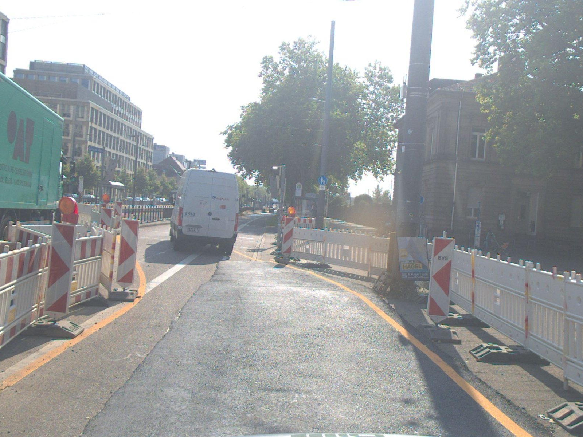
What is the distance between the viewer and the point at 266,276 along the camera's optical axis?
13.7 meters

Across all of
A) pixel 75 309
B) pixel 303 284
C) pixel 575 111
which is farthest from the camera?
pixel 575 111

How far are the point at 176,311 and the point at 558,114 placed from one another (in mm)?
25705

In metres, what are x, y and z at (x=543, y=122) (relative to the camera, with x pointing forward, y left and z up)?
(32.85, -14.26, 5.18)

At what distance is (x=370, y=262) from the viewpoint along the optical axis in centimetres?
1543

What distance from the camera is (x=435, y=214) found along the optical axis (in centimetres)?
3987

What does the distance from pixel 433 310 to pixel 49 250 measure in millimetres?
4951

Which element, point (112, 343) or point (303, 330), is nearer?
point (112, 343)

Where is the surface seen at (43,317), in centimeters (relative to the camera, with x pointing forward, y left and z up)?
(720, 299, -113)

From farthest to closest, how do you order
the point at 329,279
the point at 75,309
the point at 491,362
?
the point at 329,279, the point at 75,309, the point at 491,362

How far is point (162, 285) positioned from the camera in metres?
11.9

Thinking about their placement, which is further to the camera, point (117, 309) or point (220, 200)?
point (220, 200)

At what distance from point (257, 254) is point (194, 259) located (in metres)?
4.27

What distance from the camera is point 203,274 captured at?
1440 centimetres

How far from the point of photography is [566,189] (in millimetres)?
39821

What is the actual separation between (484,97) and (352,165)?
1039 inches

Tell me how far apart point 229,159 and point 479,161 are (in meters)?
32.0

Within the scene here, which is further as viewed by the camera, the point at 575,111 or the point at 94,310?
the point at 575,111

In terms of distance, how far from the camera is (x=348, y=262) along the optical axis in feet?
53.5

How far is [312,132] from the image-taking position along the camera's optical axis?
57.7m

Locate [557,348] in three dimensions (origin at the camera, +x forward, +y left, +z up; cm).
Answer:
(625, -286, -133)

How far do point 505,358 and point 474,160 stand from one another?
116 ft

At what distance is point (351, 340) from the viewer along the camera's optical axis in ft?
23.3
